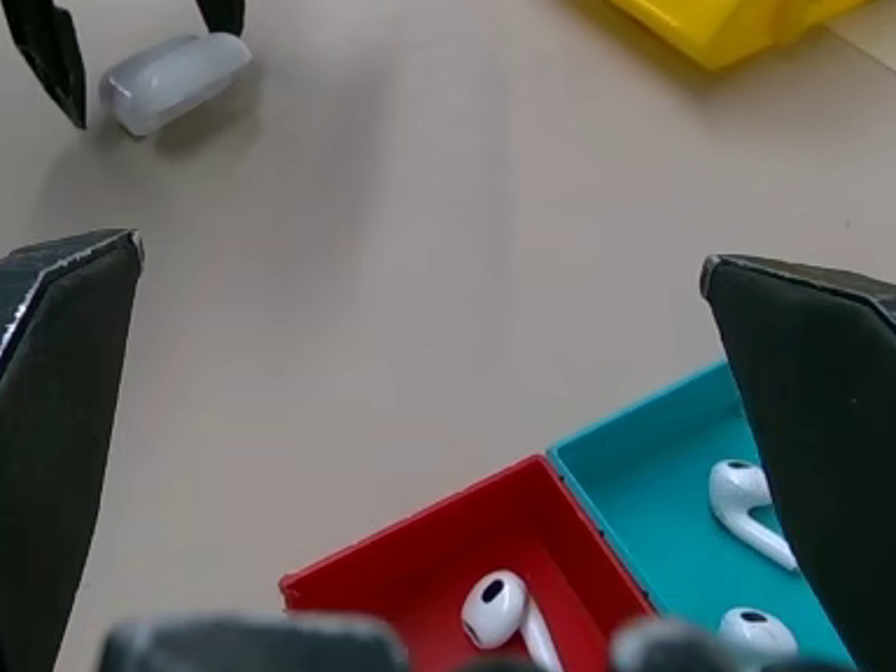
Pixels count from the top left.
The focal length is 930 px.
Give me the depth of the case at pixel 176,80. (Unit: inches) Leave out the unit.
14.4
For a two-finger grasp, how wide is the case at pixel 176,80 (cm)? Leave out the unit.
2.9
